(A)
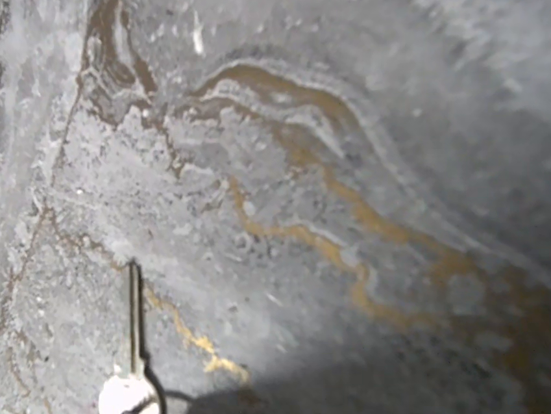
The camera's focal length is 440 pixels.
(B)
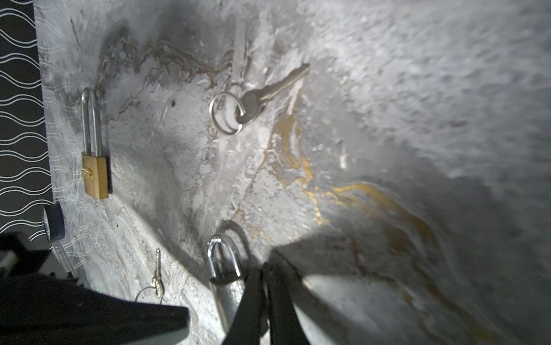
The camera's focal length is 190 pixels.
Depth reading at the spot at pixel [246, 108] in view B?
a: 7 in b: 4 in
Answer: b
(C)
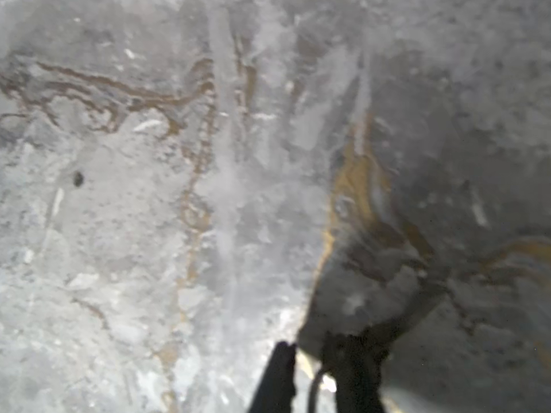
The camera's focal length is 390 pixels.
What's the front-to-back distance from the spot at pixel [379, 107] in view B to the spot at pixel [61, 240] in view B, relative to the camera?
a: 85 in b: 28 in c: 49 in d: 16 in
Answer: d
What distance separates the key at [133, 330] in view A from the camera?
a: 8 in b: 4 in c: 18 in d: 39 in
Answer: b
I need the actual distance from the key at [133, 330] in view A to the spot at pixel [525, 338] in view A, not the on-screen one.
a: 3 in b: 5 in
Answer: a
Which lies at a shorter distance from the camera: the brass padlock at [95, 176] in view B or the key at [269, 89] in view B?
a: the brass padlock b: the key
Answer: b
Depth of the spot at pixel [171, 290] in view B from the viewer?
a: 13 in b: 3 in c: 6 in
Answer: c
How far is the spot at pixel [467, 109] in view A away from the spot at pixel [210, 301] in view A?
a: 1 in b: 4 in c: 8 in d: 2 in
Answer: d
